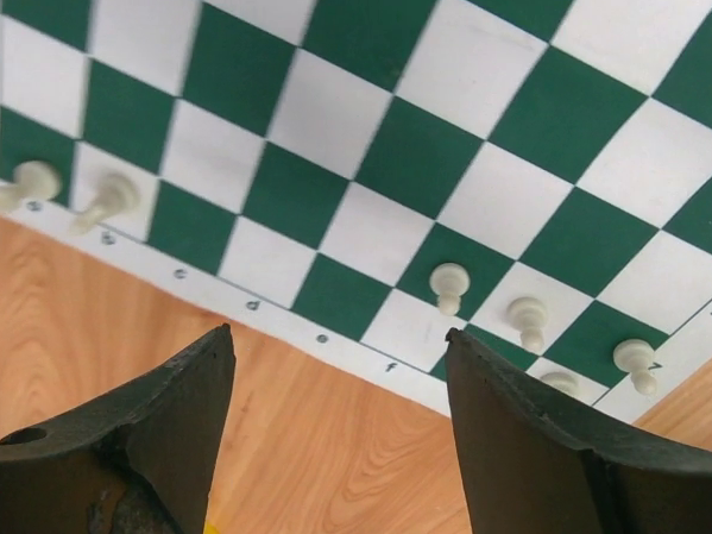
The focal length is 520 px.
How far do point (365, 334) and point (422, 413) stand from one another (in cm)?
5.8

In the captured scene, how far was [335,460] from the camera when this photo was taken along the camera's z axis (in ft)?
0.983

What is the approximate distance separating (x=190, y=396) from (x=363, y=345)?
0.149 meters

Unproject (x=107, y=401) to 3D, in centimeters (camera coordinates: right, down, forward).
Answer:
(-4.4, 2.4, 8.9)

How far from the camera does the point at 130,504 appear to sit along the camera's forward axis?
0.244ft

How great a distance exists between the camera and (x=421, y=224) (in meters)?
0.209

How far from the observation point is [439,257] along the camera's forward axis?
0.215 metres

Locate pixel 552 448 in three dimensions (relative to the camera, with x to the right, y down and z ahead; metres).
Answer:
(0.029, 0.027, 0.075)

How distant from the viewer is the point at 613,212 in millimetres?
192

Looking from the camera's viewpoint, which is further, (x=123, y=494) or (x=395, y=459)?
(x=395, y=459)

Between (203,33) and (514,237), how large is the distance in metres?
0.138

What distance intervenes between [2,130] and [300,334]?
0.522ft

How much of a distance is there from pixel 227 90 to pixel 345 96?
1.77 inches

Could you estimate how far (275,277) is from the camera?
235mm

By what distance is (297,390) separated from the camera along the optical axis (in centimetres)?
27.3

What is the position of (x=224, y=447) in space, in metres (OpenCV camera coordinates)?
(-0.081, 0.111, 0.312)

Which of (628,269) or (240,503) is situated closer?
(628,269)

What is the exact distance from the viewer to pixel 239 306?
9.76 inches

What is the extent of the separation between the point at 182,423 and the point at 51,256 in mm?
197

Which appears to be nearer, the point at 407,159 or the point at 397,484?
the point at 407,159

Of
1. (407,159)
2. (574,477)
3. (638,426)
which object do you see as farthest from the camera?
(638,426)

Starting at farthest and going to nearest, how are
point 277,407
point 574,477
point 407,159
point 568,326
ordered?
point 277,407 → point 568,326 → point 407,159 → point 574,477

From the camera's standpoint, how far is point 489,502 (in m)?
0.105
